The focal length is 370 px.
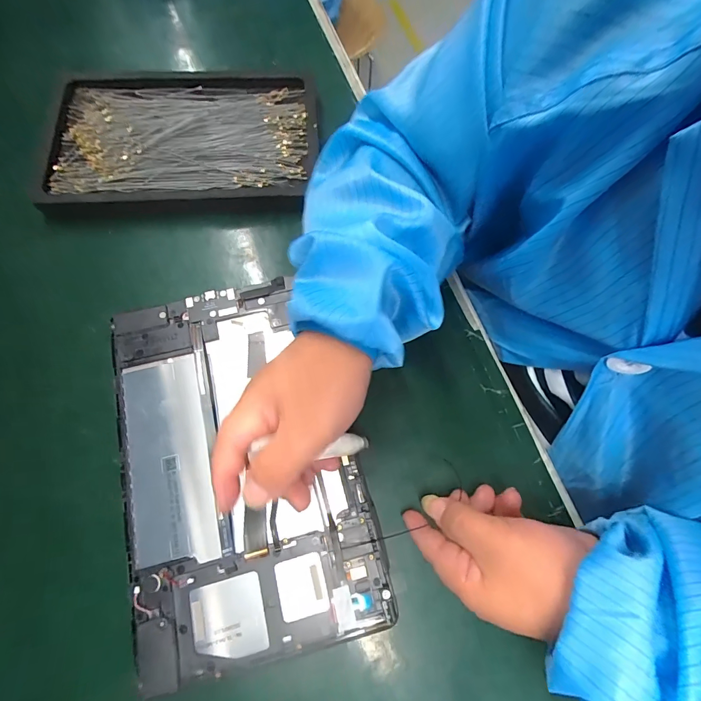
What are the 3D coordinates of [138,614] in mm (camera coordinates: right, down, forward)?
(-124, 154, 218)

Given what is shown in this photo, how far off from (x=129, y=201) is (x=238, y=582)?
30.7 centimetres

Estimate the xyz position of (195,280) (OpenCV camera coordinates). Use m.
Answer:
(-0.134, -0.061, 0.323)

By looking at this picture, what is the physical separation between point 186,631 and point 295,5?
0.724 metres

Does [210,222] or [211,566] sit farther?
[210,222]

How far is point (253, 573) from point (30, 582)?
156mm

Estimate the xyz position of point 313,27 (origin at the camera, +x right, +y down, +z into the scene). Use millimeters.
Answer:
(-56, -487, 564)

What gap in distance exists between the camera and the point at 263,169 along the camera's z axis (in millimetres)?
340

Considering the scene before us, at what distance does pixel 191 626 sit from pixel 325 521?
96mm

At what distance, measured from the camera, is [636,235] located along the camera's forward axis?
17.6cm

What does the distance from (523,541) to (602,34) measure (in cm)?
23.7

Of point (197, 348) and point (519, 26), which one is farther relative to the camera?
point (197, 348)

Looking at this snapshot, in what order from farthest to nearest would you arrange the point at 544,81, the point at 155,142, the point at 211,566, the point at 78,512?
the point at 155,142
the point at 78,512
the point at 211,566
the point at 544,81

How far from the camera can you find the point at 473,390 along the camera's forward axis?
0.301 meters

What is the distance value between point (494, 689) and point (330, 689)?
0.335 ft

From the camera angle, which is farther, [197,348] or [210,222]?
[210,222]

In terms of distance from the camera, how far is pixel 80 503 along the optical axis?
0.263 metres

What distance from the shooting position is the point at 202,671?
0.212 meters

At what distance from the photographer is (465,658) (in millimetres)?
237

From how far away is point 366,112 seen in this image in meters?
0.256

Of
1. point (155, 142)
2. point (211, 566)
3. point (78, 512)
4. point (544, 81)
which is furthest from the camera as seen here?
point (155, 142)

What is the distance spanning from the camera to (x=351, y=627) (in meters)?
0.220

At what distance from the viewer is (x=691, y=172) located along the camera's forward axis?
144 mm
